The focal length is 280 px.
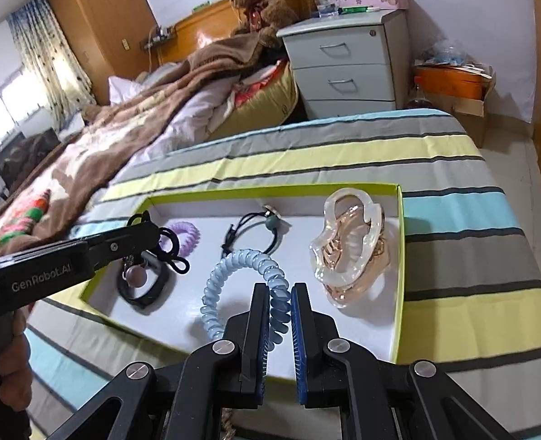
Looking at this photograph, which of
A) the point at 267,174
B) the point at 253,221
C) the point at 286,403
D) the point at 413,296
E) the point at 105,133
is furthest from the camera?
the point at 105,133

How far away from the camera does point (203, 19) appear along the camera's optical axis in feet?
4.78

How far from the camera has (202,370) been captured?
6.3cm

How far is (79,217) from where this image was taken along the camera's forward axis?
58.5 cm

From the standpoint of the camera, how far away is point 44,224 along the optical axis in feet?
2.13

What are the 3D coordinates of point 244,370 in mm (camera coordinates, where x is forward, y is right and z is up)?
(67, -7, -40)

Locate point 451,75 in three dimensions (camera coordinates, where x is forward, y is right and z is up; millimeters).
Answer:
(808, 699, 566)

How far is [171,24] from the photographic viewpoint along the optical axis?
1.69m

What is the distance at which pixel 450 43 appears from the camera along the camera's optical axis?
33.18 inches

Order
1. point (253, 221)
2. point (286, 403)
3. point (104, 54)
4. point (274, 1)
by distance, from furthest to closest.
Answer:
point (104, 54) → point (274, 1) → point (253, 221) → point (286, 403)

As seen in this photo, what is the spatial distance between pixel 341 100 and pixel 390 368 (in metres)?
1.05

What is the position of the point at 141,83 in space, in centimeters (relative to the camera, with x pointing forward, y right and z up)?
(167.9, -92.6, 97.8)

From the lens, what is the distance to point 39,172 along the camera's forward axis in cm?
137.8

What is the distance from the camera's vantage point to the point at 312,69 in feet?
3.03

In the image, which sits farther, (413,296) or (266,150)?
(266,150)

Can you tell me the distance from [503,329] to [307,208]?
18.7 centimetres

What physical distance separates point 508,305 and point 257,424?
0.595 feet

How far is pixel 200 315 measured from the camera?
0.685 ft

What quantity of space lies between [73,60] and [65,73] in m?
0.15

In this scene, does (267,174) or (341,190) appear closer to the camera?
(341,190)

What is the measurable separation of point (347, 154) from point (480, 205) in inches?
6.23

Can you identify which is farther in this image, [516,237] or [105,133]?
[105,133]

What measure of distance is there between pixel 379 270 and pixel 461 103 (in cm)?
106.4
